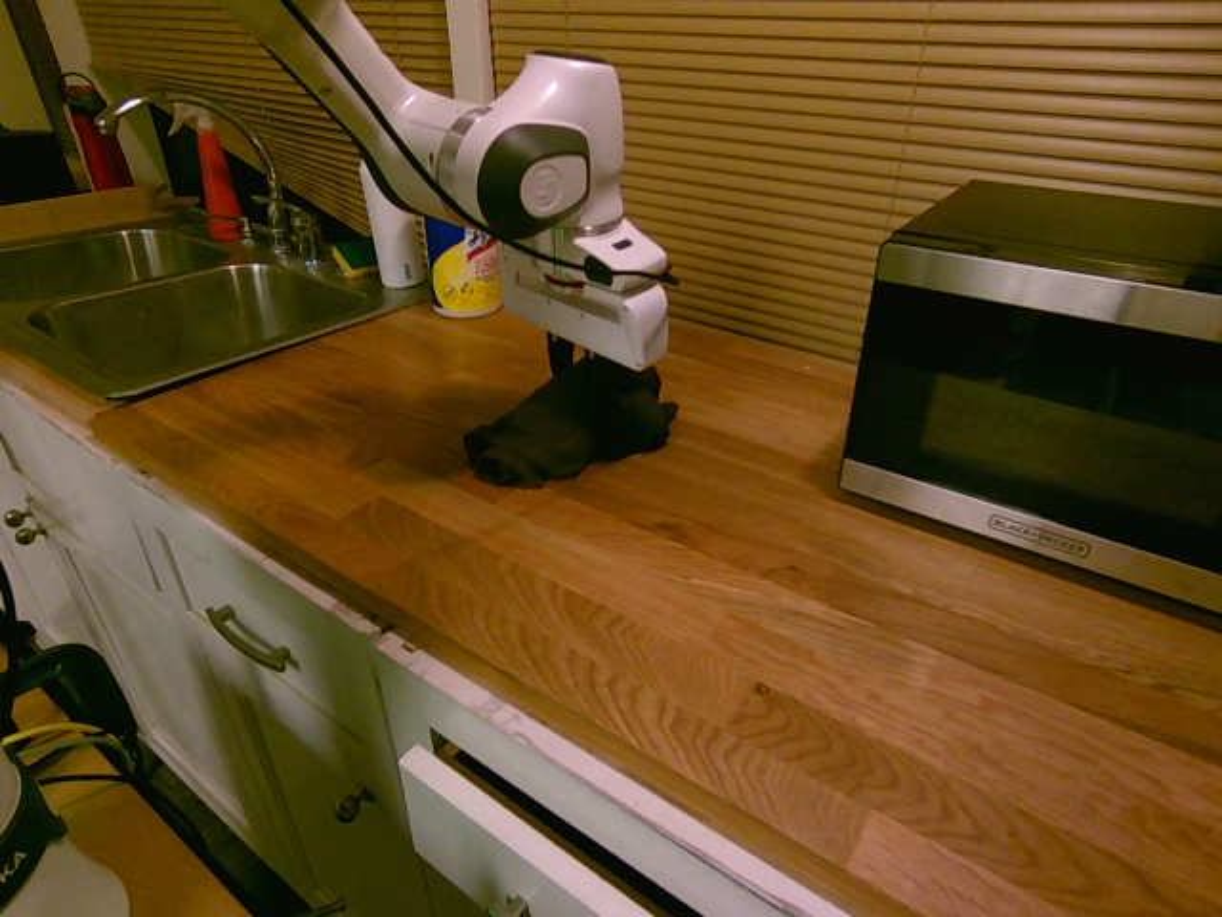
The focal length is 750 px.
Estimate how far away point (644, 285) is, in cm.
65.9
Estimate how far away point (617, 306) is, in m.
0.67
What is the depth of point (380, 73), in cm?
56.4
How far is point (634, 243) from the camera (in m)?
0.66
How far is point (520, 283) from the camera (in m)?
0.75
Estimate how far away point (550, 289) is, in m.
0.72
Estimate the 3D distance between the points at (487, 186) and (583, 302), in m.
0.18
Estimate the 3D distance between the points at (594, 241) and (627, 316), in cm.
6.9
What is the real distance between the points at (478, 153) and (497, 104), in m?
0.05
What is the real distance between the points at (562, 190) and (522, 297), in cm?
19.2
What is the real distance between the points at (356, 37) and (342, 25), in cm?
1.4
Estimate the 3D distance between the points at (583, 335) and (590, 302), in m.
0.04
